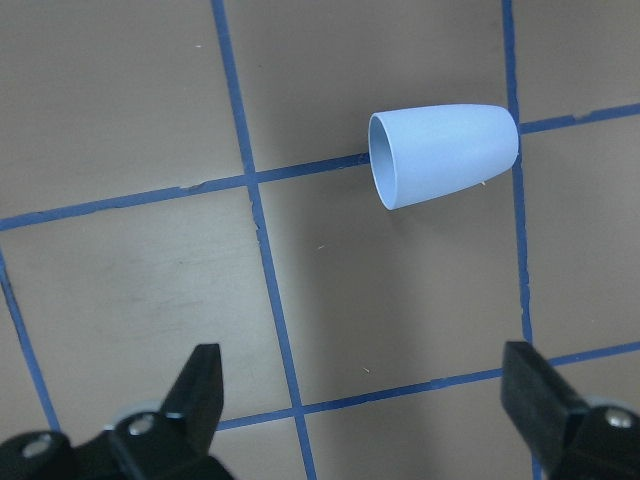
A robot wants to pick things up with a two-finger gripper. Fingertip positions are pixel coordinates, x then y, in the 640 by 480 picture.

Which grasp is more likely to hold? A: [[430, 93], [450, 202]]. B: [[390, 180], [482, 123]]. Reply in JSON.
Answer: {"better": "A", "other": "too_narrow"}

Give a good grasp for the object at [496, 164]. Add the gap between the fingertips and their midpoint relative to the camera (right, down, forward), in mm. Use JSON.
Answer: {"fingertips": [[440, 91], [449, 205]], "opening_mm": 90, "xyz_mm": [93, -70, 372]}

